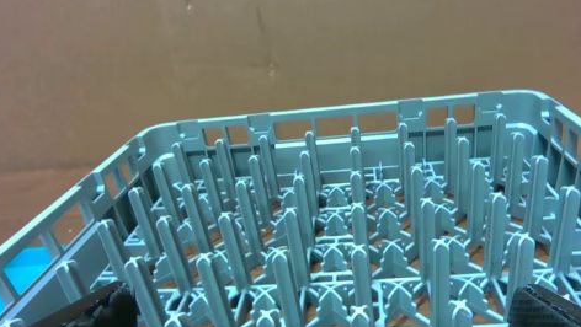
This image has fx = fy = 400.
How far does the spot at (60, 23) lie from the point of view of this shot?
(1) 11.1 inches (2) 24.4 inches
2
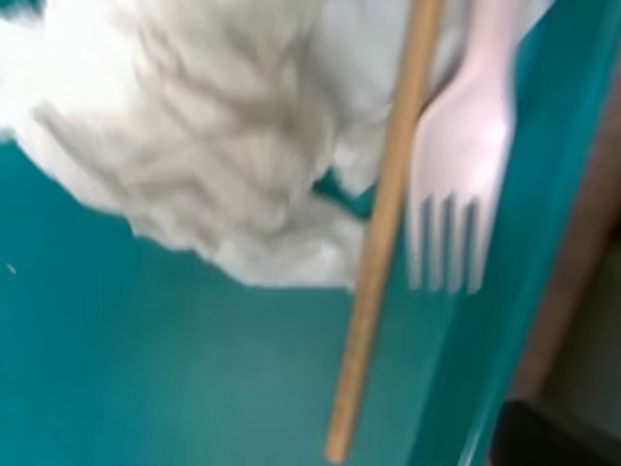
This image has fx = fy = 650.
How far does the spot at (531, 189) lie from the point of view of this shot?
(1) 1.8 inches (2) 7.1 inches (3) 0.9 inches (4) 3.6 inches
2
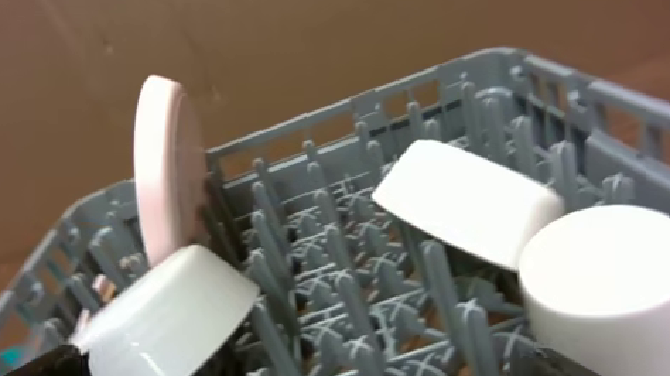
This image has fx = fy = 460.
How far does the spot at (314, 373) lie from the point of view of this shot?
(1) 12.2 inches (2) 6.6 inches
1
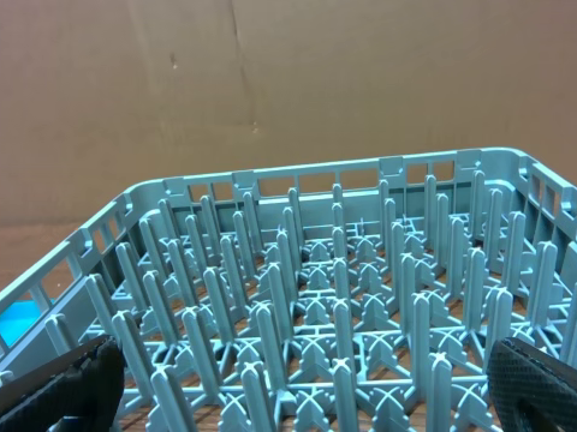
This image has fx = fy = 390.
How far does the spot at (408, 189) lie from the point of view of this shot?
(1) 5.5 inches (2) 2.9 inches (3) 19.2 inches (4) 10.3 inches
3
